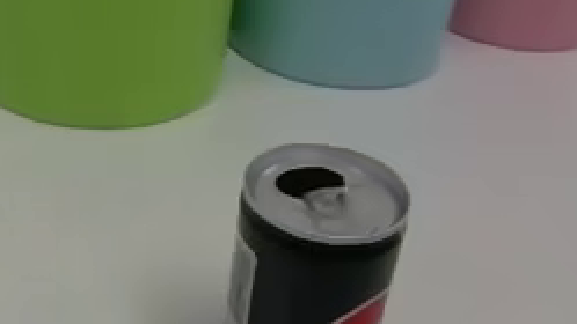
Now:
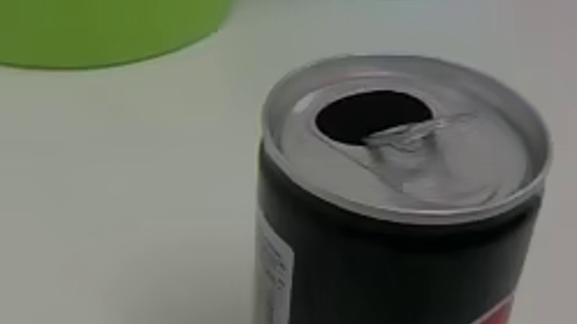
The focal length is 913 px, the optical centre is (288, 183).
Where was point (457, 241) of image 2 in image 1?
[350, 255]
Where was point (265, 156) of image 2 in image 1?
[244, 200]
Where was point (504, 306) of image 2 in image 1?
[381, 297]
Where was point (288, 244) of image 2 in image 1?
[254, 252]
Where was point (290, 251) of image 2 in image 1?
[255, 256]
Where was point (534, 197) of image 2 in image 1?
[399, 232]
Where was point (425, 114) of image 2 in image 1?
[340, 182]
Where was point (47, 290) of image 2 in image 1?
[76, 287]
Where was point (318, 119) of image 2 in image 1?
[277, 180]
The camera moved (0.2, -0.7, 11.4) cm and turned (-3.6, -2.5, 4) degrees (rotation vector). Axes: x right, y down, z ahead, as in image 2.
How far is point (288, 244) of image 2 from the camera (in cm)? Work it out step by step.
Same point in image 1: (254, 252)
Lens distortion: small
Corrected for the turn = (254, 252) rotated by (3.6, 2.5, -4) degrees = (297, 195)
Shift in y = 195 - 244 = -49 px
Pixels from centre = 195 - 183 = 12 px
Depth = (focal length * move down - pixels from centre * move ahead) / shift = (913 * (-0.7) - 12 * 11.4) / (-49) = (-639.1 - 136.8) / (-49) = -775.9 / (-49) = 15.8 cm
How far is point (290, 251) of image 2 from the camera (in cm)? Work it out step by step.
Same point in image 1: (255, 256)
Lens distortion: small
Corrected for the turn = (255, 256) rotated by (3.6, 2.5, -4) degrees = (298, 199)
Shift in y = 199 - 251 = -52 px
Pixels from centre = 199 - 183 = 16 px
Depth = (focal length * move down - pixels from centre * move ahead) / shift = (913 * (-0.7) - 16 * 11.4) / (-52) = (-639.1 - 182.4) / (-52) = -821.5 / (-52) = 15.8 cm
